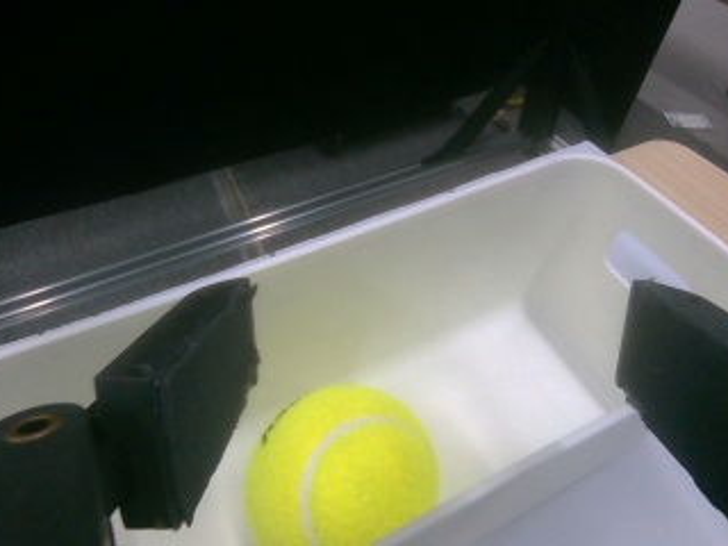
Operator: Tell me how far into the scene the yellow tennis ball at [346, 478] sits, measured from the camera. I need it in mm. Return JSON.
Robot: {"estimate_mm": 146}
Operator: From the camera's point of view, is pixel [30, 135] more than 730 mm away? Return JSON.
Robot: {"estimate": true}
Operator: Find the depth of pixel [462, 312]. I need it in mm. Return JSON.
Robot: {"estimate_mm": 235}
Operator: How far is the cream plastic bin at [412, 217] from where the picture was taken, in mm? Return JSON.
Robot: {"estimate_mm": 178}
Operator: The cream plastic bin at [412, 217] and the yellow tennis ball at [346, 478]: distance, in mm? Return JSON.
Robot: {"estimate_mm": 90}
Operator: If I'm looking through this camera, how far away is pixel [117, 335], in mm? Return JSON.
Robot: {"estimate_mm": 155}
